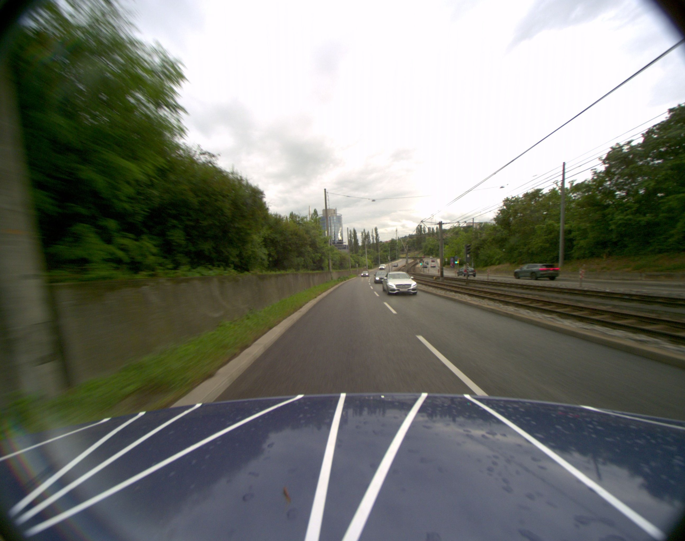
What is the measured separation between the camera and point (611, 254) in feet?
73.5

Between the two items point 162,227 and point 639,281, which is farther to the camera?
point 639,281

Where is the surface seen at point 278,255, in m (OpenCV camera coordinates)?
(-4.57, -1.22, 16.71)

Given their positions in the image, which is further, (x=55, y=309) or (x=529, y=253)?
(x=529, y=253)

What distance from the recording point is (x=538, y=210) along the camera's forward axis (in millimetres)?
33697

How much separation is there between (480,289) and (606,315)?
9.45 metres

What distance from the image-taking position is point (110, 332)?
10.9 feet

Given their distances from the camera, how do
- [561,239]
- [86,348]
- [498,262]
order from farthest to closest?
[498,262] → [561,239] → [86,348]

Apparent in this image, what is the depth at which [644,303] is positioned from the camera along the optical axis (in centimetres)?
858

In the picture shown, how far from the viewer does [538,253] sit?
31845 mm

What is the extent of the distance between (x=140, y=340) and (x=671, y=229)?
1236 inches

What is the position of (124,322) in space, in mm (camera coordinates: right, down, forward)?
(-3198, 715, 3503)

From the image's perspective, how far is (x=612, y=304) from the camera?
8604mm

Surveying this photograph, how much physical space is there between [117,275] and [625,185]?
33007 millimetres

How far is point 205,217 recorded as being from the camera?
21.7 feet

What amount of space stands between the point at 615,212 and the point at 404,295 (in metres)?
20.4

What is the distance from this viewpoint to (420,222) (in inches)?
1016

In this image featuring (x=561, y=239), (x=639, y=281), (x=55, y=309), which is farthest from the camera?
(x=561, y=239)

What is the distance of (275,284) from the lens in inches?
419

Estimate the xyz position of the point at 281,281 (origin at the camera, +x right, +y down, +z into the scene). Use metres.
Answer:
(-2.96, 0.42, 11.48)

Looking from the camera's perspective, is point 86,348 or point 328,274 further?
point 328,274

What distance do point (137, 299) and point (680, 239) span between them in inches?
1168

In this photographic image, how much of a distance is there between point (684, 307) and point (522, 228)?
31150 mm
